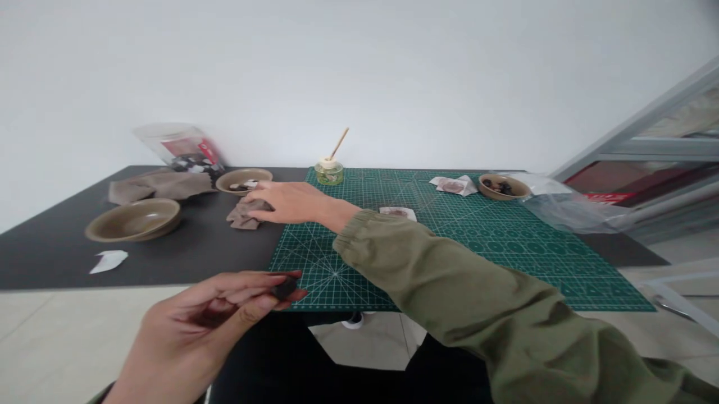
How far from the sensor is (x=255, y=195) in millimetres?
281

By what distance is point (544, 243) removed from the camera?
0.34 metres

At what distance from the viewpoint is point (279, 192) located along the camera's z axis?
0.859ft

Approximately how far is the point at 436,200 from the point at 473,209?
85 mm

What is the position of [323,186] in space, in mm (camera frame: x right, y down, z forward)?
(-85, -56, 454)

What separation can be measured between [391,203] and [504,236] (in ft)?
0.78

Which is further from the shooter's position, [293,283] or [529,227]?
[529,227]

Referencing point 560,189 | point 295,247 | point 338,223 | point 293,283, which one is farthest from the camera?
point 560,189

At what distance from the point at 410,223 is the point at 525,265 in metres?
0.27

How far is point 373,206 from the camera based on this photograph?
1.308ft

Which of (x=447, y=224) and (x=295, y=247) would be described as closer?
(x=295, y=247)

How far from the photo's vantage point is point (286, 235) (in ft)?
1.08

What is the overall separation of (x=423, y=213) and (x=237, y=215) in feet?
1.25

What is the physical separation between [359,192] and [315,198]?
0.20 m

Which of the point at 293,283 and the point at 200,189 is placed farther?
the point at 200,189

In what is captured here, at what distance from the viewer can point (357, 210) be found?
23.9 cm

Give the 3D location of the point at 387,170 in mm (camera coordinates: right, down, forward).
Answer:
(93, -127, 525)

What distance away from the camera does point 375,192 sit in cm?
44.1

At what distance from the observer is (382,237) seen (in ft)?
0.64

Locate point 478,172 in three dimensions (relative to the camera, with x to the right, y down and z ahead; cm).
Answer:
(38.0, -12.4, 54.5)

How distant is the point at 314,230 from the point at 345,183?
0.20 meters

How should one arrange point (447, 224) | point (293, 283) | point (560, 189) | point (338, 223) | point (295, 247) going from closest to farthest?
point (293, 283), point (338, 223), point (295, 247), point (447, 224), point (560, 189)

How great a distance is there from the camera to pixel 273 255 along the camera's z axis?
29.3 cm
